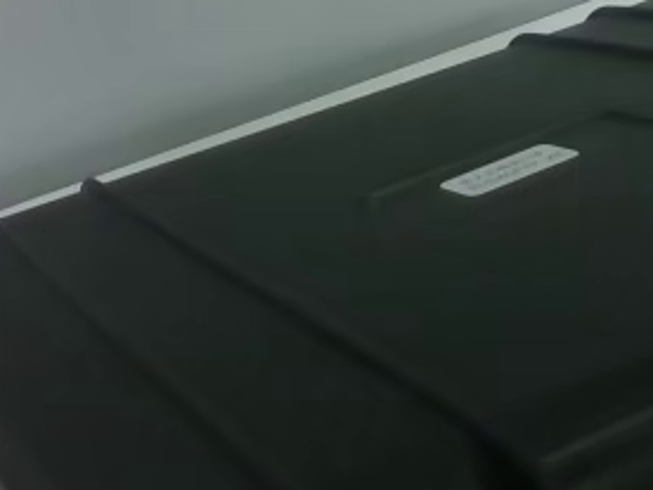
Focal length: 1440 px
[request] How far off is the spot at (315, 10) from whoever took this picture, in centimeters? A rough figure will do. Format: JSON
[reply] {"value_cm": 54}
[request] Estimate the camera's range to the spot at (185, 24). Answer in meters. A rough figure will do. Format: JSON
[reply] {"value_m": 0.51}
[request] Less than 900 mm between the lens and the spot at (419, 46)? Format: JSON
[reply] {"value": true}
